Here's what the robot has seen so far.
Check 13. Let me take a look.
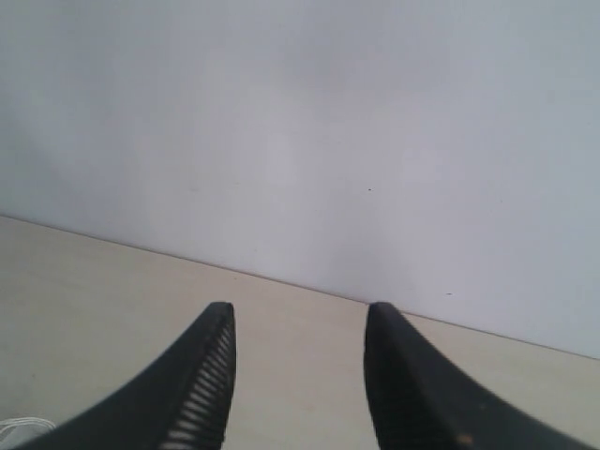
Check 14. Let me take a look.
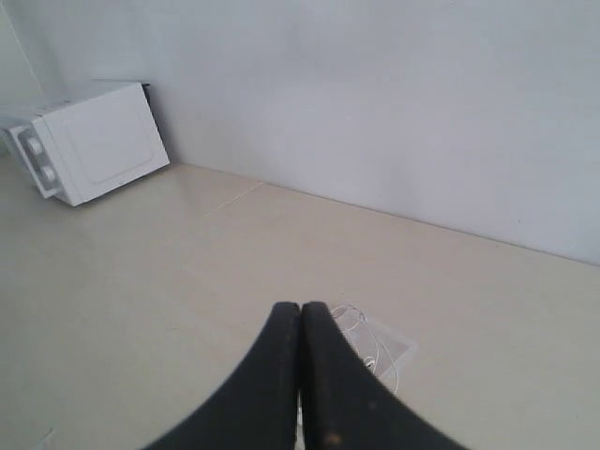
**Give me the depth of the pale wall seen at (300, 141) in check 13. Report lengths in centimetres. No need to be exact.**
51 cm.

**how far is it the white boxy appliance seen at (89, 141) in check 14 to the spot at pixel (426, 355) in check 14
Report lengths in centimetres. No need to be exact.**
102 cm.

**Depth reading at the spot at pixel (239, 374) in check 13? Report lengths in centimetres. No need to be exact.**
52 cm.

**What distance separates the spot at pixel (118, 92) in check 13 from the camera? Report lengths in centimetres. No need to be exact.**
58 cm.

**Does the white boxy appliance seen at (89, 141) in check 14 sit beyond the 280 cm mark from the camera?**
No.

